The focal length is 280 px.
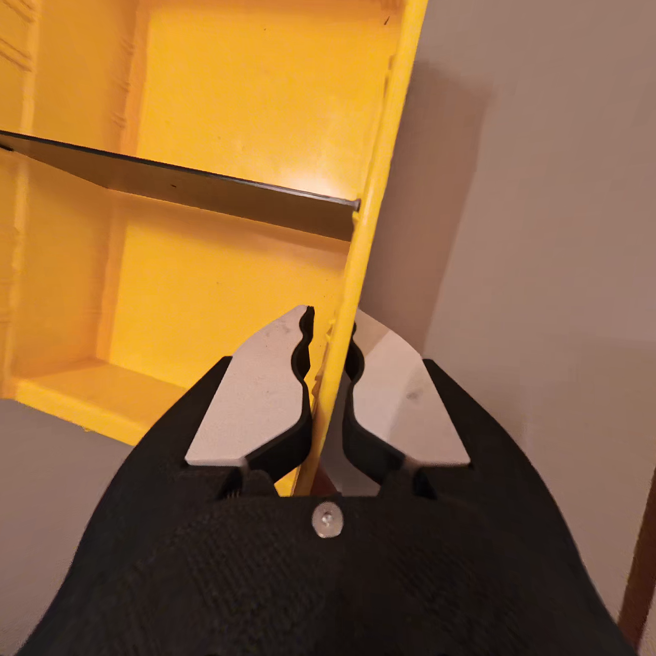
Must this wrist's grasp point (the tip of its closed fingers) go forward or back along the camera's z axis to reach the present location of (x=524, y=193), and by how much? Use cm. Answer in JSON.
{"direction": "forward", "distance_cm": 3.2}

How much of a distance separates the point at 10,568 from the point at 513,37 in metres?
0.563

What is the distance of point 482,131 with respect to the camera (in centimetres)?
17.8

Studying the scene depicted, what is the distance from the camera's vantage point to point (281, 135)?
17.3 centimetres

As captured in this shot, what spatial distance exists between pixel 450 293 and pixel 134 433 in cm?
21.2

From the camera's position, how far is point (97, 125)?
17.4 cm

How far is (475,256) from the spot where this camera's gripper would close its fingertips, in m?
0.112

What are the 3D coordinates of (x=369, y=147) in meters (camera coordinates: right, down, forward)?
(0.025, -0.108, 0.164)

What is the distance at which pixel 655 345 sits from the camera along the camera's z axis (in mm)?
171

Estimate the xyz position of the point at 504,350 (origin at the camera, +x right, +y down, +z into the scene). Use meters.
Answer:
(0.117, 0.015, 0.183)

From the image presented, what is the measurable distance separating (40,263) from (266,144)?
0.516ft

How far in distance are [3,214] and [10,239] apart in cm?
1.3

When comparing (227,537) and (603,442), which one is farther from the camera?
(603,442)

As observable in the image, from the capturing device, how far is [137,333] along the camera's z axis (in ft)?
0.672

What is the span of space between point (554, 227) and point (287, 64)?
0.195 m

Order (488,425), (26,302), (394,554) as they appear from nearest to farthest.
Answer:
1. (394,554)
2. (488,425)
3. (26,302)

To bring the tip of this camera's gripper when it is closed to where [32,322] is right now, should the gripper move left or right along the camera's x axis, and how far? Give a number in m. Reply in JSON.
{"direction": "left", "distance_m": 0.185}

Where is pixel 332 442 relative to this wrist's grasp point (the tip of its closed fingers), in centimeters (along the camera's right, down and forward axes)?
(0.3, 9.1, 5.5)

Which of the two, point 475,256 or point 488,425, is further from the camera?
point 475,256

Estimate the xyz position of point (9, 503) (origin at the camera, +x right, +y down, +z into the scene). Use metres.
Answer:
(-0.277, 0.152, 0.239)

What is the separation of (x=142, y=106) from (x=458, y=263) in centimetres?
23.8

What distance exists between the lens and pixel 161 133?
0.186m

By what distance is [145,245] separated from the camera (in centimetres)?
19.8

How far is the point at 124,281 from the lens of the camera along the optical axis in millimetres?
203

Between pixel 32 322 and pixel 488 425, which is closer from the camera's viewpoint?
pixel 488 425

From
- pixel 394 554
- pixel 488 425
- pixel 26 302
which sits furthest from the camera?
pixel 26 302

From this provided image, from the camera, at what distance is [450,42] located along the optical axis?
0.585 ft
